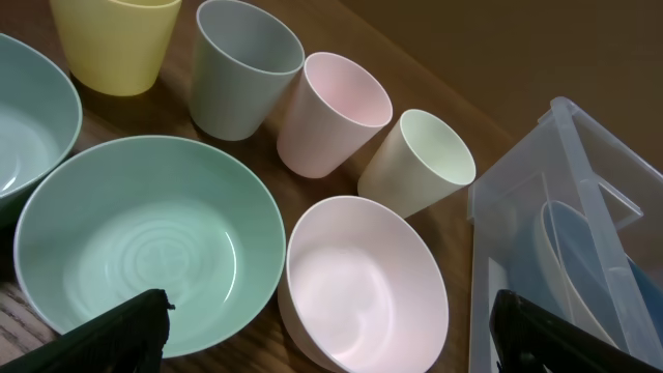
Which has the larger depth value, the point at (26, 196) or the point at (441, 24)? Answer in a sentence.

Of the point at (26, 196) and the point at (441, 24), the one sitting further away is the point at (441, 24).

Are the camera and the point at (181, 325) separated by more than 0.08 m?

Yep

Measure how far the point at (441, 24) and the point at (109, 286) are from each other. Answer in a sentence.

The actual distance between the point at (441, 24) and the point at (109, 286) is close to 0.557 m.

